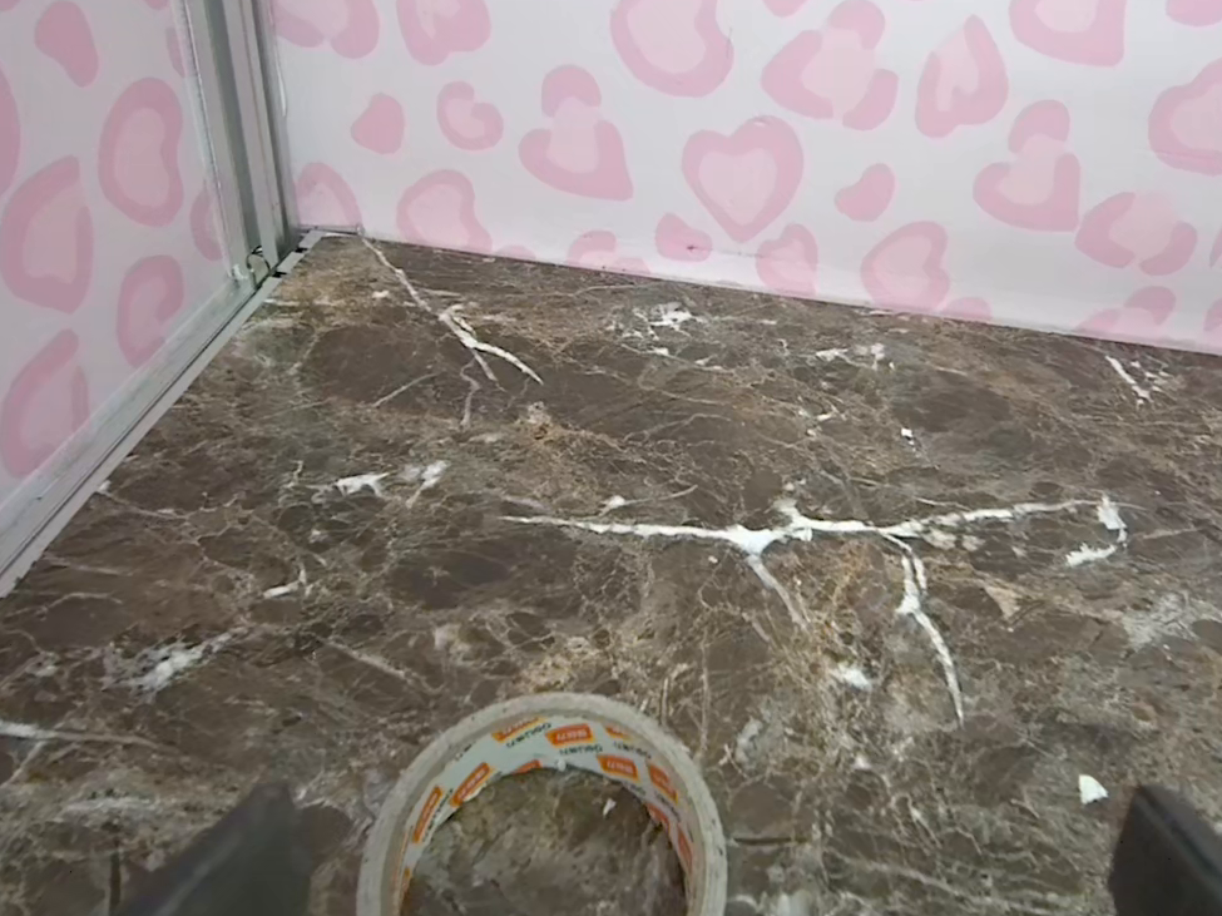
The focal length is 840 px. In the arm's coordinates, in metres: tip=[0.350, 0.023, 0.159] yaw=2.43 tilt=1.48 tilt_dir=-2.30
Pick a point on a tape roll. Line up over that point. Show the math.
Tape roll: at (547, 889)
Where the gripper would land: below the picture
Gap right in the picture ≈ -0.020 m
Gap up in the picture ≈ 0.072 m
Picture right, in the arm's axes = (cos(yaw), sin(yaw)) = (cos(2.43), sin(2.43)) = (-0.757, 0.653)
Picture up, in the arm's axes = (-sin(yaw), cos(yaw)) = (-0.653, -0.757)
Move = gap right × picture right + gap up × picture up = -0.020 × (-0.757, 0.653) + 0.072 × (-0.653, -0.757) = (-0.032, -0.068) m
Goal = tip + move = (0.350, 0.023) + (-0.032, -0.068) = (0.318, -0.045) m
Distance to move = √((-0.032)² + (-0.068)²) = 0.075 m
Already lined up (within 0.02 m)? 0.075 ≥ 0.02, so no
